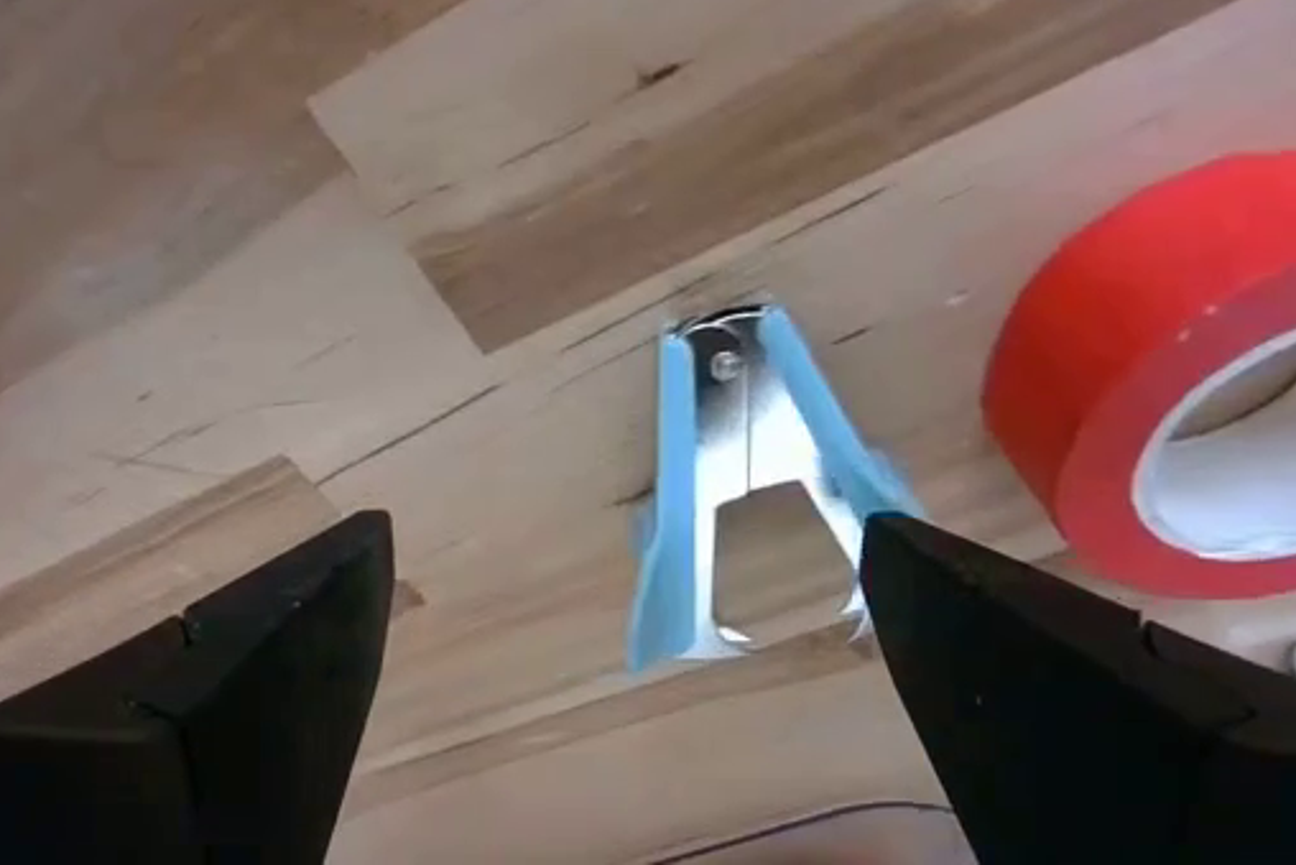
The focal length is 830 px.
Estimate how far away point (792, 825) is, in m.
0.216
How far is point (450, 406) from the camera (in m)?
0.137
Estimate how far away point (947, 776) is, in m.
0.086
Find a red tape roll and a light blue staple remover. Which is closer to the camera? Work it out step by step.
Red tape roll: at (1205, 279), depth: about 9.9 cm
Light blue staple remover: at (758, 432), depth: about 13.3 cm
Comparison: 9.9 < 13.3
Closer to the camera: red tape roll
